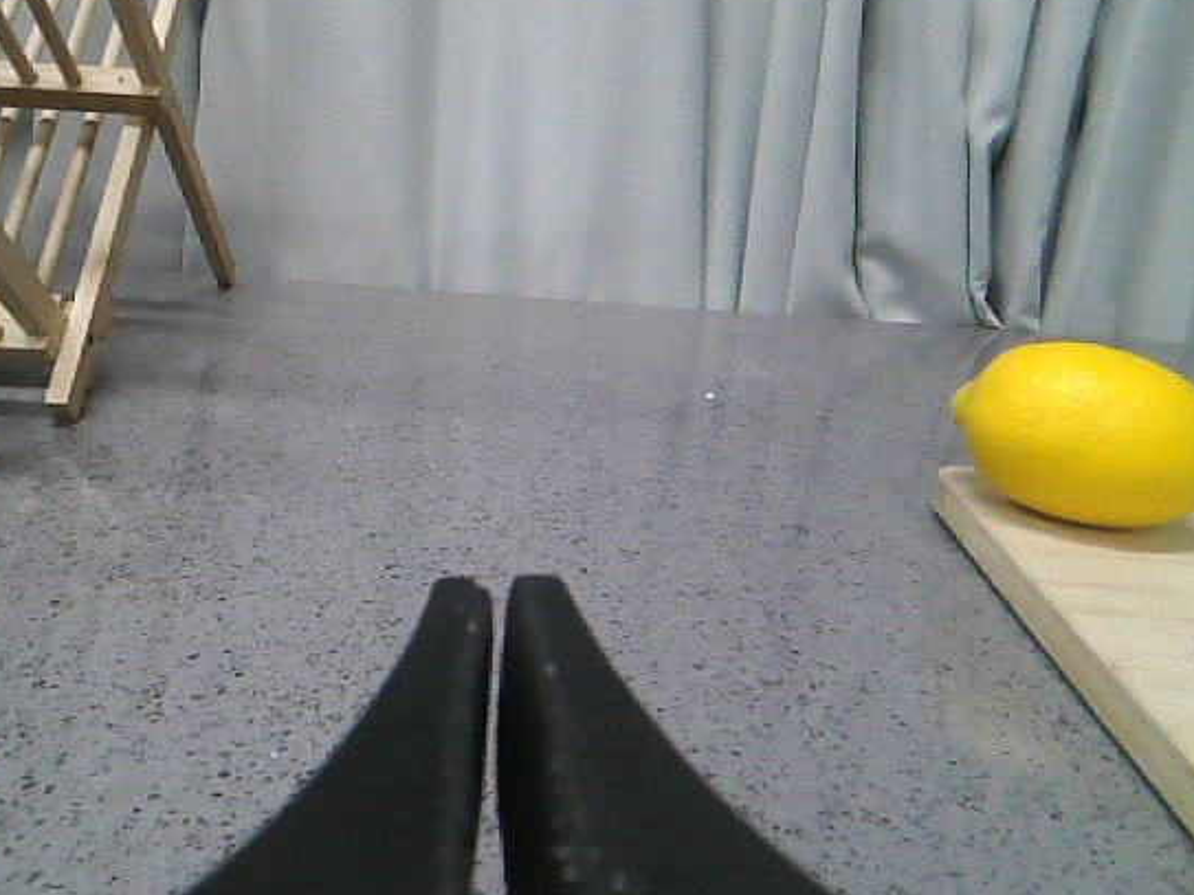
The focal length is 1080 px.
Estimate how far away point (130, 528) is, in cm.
39.5
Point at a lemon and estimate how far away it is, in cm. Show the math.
Pixel: (1082, 432)
Edge pixels: (1077, 341), (1077, 520)
Size in pixels = 520 - 341 = 179 px
Physical size ≈ 6.3 cm
Depth = focal length · physical size / size in pixels = 1080 · 6.3 / 179 = 38.0 cm
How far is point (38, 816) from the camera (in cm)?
25.2
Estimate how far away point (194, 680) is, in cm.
30.6
